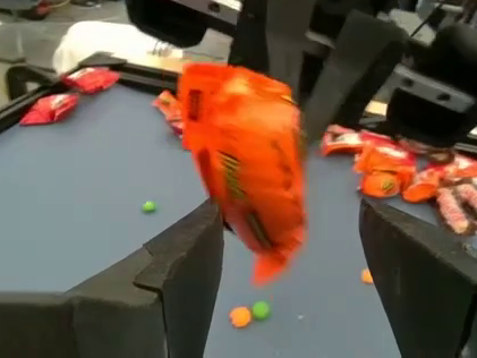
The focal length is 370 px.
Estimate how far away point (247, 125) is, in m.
0.10
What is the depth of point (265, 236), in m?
0.11
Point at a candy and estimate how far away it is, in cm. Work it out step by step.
Location: (244, 171)
Edges: (202, 179), (303, 158)
Size in pixels = √((303 − 202)² + (179 − 158)²) = 103 px
Physical size ≈ 2.9 cm
Distance = focal length × physical size ÷ size in pixels = 370 × 2.9 ÷ 103 = 10.4 cm
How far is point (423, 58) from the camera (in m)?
0.17
